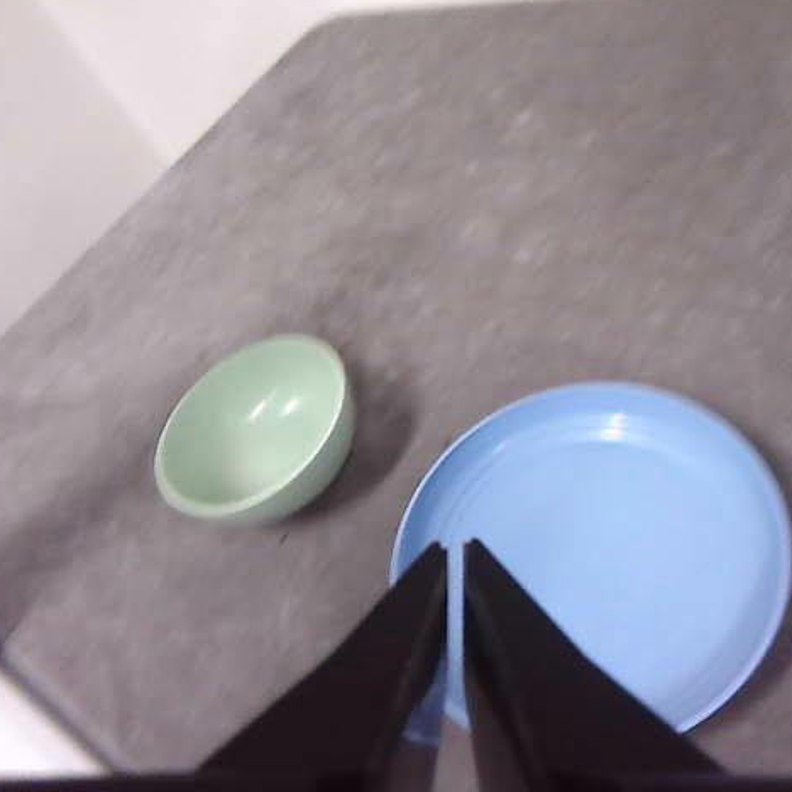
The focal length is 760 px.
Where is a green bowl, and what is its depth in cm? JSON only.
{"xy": [256, 440], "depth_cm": 54.2}
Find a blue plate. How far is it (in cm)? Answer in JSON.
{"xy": [635, 513], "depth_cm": 40.5}
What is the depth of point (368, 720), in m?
0.074
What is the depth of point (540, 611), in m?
0.097
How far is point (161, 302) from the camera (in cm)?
70.8
